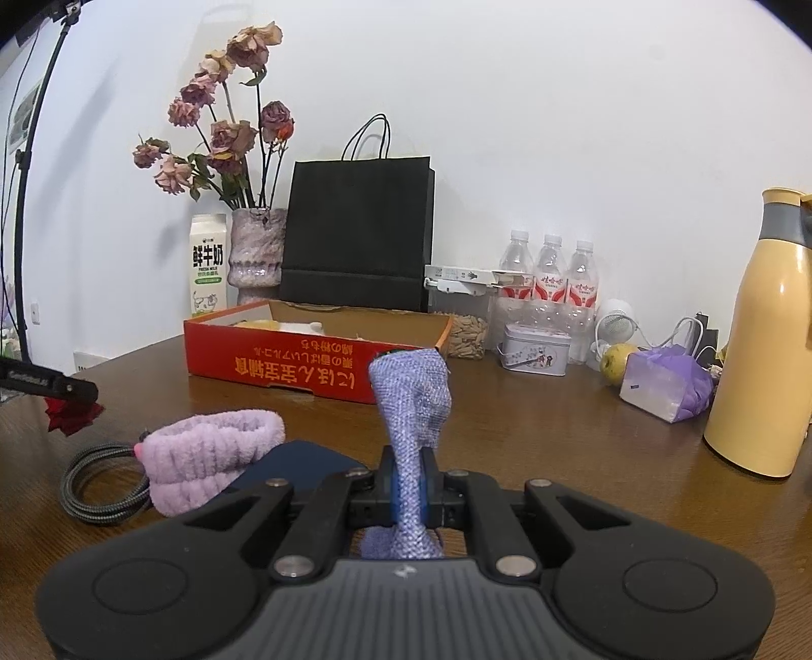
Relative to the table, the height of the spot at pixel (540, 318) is 2.8 inches.
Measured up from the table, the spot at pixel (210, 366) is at 0.7 inches.
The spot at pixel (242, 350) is 1.7 inches above the table.
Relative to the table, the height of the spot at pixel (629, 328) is 3.2 inches.
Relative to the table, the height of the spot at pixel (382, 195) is 10.0 inches.
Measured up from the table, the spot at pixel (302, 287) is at 3.7 inches.
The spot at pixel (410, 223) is 8.2 inches above the table.
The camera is 6.3 inches above the table.
